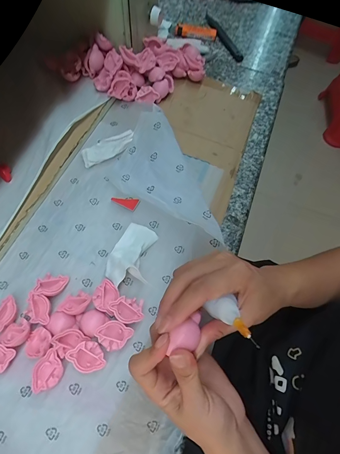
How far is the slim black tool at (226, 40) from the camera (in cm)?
55.4
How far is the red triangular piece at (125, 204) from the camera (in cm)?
35.7
